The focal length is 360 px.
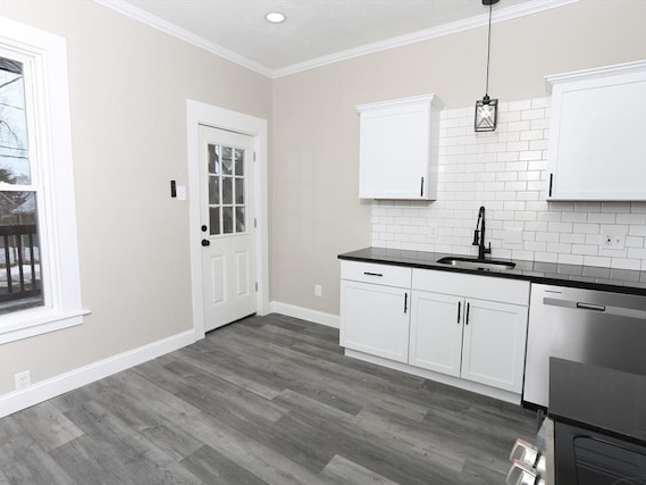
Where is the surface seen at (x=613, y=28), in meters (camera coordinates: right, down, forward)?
(2.00, -1.47, 2.54)

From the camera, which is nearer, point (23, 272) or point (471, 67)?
point (23, 272)

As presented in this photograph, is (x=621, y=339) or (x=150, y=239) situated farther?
(x=150, y=239)

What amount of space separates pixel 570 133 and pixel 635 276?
1.01m

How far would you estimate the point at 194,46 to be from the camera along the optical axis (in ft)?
10.8

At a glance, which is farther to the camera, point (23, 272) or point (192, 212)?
point (192, 212)

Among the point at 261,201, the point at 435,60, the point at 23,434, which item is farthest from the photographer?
the point at 261,201

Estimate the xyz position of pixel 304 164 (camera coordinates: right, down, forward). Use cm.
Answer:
(-21, -88, 404)

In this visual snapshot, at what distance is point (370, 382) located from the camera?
2790 millimetres

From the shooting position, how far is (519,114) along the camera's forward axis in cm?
287

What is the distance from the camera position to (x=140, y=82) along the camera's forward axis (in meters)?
2.89

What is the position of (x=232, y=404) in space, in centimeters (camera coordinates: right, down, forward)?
(-63, 112, 244)

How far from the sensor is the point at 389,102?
3.05 m

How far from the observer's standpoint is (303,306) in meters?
4.20

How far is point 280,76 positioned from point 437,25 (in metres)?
1.79

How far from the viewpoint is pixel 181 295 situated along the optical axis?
11.0 ft

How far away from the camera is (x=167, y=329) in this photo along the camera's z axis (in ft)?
10.7

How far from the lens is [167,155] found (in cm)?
313

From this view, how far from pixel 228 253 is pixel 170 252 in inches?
29.7

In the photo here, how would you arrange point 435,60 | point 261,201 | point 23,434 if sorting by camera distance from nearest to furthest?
point 23,434, point 435,60, point 261,201

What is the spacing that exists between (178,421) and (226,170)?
246 cm

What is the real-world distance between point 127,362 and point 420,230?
2796 millimetres

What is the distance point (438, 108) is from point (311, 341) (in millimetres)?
2441
